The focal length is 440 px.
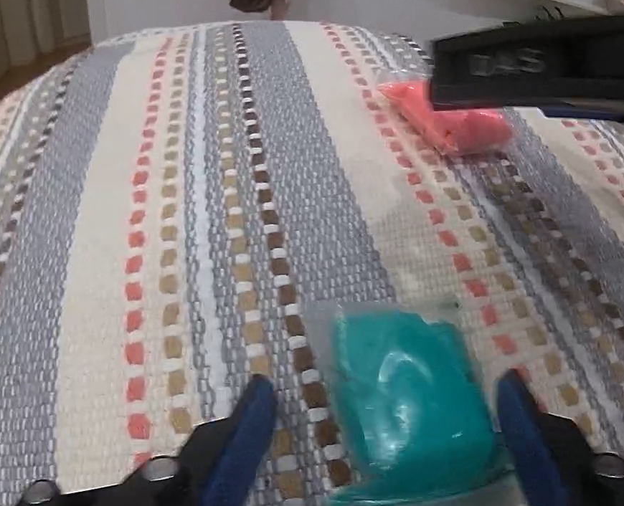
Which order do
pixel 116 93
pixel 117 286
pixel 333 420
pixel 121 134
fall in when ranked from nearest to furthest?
pixel 333 420 < pixel 117 286 < pixel 121 134 < pixel 116 93

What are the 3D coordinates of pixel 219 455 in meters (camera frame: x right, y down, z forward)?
(-0.020, 0.041, 0.083)

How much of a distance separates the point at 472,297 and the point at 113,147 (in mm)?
186

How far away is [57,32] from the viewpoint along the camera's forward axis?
2.393 metres

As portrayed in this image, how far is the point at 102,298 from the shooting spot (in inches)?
5.86

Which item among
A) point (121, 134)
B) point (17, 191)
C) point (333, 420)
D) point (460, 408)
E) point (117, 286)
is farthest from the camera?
point (121, 134)

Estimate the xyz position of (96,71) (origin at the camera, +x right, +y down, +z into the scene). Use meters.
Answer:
(-0.154, -0.124, 0.263)

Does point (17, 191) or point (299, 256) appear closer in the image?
point (299, 256)

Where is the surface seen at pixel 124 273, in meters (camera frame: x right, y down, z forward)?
(-0.072, 0.007, 0.157)

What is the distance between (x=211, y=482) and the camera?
7.5cm

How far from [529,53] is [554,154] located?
157mm

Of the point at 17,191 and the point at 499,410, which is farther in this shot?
the point at 17,191

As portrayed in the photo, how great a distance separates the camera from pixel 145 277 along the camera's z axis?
15.6cm

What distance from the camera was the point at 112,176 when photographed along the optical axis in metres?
0.193

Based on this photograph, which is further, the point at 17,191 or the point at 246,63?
the point at 246,63

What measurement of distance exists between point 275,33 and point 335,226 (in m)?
0.198

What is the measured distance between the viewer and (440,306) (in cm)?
15.1

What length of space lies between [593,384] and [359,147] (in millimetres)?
150

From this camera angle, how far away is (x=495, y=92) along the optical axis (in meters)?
0.098

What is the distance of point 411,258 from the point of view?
165 millimetres

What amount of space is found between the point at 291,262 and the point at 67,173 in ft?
0.425

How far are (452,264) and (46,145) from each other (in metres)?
0.221

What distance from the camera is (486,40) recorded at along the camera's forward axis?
0.098 m
